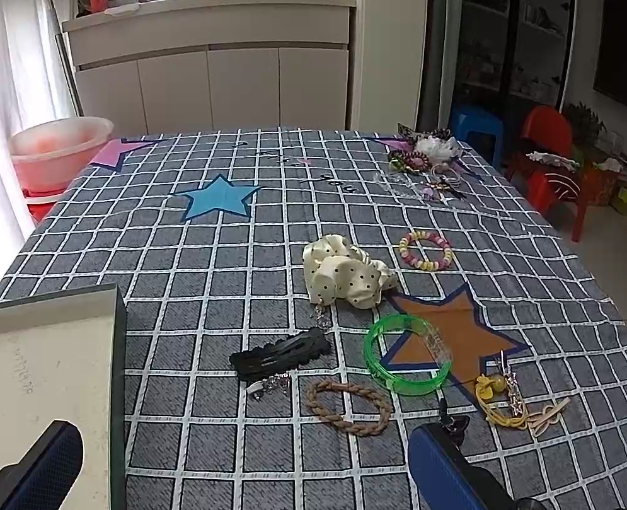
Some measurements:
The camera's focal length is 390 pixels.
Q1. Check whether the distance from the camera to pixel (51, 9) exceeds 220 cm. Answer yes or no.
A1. no

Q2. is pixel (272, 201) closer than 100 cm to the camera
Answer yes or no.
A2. yes

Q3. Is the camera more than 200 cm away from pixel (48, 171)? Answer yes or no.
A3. no

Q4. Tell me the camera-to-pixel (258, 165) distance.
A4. around 60.0 cm

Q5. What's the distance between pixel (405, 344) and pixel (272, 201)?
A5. around 26.8 cm

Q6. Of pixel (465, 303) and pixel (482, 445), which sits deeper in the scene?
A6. pixel (465, 303)

